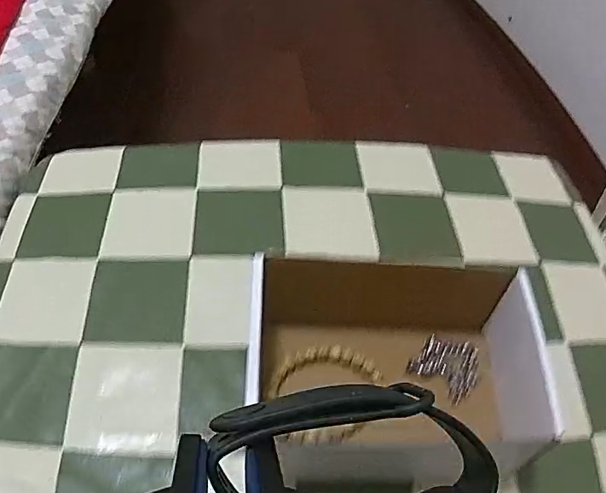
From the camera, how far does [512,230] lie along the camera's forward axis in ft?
1.50

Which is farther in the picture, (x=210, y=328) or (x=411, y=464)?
(x=210, y=328)

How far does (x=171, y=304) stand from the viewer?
0.37 m

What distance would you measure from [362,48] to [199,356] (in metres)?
1.45

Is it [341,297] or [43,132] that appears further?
[43,132]

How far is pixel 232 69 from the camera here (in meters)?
1.44

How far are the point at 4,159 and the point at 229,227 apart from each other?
27.4cm

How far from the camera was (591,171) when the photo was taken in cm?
123.8

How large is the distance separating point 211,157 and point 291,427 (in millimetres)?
392

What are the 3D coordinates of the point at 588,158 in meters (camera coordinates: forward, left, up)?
(1.248, -0.772, 0.254)

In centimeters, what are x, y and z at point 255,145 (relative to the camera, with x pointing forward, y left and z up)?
(50.2, 4.4, 9.8)

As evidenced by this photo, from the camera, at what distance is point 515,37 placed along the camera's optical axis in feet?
5.18

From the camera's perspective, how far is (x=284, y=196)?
1.498 ft

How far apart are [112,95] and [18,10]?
670mm

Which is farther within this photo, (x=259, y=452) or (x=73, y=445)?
(x=73, y=445)

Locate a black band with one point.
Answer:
(355, 459)

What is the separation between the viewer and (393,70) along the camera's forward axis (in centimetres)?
150.7

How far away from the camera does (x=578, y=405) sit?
34.7 cm
